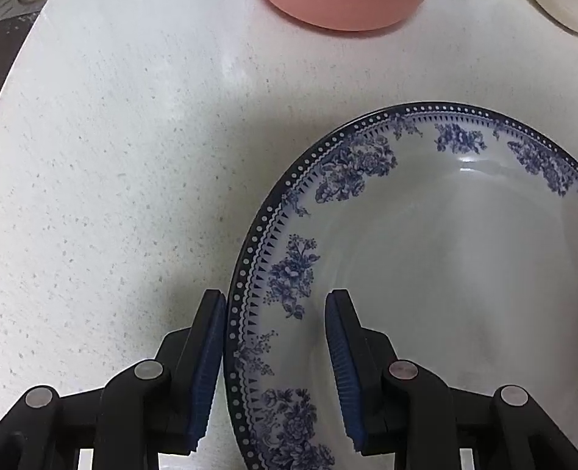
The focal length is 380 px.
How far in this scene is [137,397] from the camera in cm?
7.0

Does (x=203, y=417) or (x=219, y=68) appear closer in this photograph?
(x=203, y=417)

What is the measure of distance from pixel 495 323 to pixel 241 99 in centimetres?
16.8

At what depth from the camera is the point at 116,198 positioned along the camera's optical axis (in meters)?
0.16

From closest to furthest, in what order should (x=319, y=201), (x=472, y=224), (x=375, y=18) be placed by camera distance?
(x=319, y=201) → (x=472, y=224) → (x=375, y=18)

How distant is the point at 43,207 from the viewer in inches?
6.20

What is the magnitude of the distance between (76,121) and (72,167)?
0.03 meters

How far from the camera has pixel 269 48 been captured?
0.662ft

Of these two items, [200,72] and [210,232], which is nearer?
[210,232]

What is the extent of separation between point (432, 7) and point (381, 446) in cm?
29.1

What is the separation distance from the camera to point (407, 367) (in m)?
0.08

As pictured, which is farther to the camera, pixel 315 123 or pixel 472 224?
pixel 315 123

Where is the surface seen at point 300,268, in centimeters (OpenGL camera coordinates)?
(0.4, -1.2, -13.3)

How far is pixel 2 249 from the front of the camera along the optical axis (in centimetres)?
14.8

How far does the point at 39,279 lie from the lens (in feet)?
0.48

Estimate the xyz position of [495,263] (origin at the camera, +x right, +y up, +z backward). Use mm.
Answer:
(97, -15, -157)

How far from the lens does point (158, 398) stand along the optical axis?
7.5cm

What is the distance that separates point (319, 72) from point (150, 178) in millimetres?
110

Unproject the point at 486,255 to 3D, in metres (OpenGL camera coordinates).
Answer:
(0.093, -0.011, -0.158)

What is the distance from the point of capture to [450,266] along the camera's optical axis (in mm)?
155

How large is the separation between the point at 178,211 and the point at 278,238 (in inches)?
2.28

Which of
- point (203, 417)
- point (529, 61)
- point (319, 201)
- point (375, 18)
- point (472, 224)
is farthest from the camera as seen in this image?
point (529, 61)

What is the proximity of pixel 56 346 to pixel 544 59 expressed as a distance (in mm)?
383
